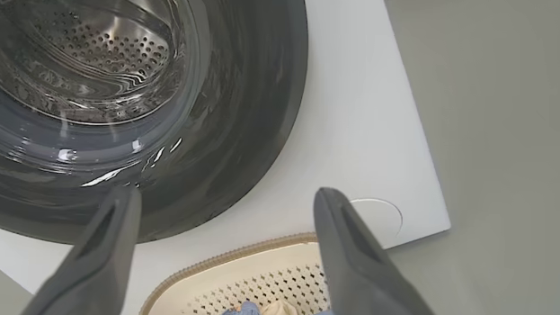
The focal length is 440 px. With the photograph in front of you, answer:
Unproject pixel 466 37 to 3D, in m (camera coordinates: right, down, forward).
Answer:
(0.379, -0.248, 0.977)

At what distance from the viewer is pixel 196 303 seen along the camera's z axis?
0.61 metres

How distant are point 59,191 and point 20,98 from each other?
12.0 centimetres

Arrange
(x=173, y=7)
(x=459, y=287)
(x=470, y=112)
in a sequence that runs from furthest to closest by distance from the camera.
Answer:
(x=470, y=112)
(x=459, y=287)
(x=173, y=7)

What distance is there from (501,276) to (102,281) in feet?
1.96

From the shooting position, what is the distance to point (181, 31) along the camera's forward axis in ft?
1.43

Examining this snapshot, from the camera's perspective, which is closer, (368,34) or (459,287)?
(368,34)

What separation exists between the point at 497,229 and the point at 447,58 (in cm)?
43.7

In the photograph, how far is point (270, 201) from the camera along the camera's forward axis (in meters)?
0.56

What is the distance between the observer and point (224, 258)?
0.58 meters

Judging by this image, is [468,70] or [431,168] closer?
[431,168]

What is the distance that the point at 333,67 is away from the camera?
0.46 m

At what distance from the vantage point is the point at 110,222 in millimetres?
93

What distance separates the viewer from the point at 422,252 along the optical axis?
646 mm

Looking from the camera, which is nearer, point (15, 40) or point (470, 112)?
point (15, 40)

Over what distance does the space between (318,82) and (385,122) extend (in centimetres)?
9.4

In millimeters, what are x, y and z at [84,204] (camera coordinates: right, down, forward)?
(-231, 56, 492)

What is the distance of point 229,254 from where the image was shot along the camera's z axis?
0.57 meters

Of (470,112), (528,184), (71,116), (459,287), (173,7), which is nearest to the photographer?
(173,7)

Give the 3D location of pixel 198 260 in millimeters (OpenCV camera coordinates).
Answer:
(-117, 146, 610)

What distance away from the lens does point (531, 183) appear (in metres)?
0.66

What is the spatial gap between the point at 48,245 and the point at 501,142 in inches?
27.29

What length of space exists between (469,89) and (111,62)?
651mm
